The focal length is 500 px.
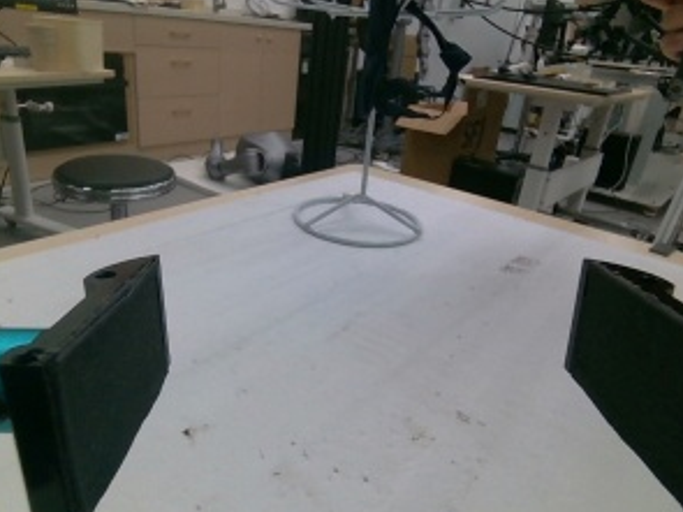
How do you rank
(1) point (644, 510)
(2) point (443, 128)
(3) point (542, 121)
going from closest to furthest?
(1) point (644, 510) < (3) point (542, 121) < (2) point (443, 128)

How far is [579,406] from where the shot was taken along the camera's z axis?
299 millimetres

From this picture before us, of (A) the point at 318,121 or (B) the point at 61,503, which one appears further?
(A) the point at 318,121

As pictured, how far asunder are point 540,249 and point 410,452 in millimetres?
342

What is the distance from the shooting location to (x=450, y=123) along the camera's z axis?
2204 millimetres

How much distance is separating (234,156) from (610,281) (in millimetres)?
2678

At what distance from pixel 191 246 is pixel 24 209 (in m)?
1.778

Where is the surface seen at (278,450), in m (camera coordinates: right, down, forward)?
(-0.031, 0.094, 0.242)

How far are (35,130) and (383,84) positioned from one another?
2586 mm

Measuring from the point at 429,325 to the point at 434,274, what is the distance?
3.48 inches

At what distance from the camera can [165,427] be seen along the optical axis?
0.246m

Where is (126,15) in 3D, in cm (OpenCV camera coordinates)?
(-110.5, -123.5, 252.0)

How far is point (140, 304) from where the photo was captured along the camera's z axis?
78 mm

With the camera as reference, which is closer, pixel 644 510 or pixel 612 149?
pixel 644 510

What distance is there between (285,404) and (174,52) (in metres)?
2.950

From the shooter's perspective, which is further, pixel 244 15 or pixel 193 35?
pixel 244 15

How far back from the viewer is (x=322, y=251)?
1.517ft

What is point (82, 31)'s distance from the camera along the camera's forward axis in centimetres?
145.2

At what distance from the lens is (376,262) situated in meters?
0.450

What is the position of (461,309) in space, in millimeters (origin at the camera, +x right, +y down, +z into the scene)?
(92, 41, 391)

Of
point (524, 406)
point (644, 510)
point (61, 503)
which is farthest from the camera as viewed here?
point (524, 406)

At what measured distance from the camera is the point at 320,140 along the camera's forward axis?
1758 millimetres

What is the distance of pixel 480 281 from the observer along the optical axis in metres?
0.441
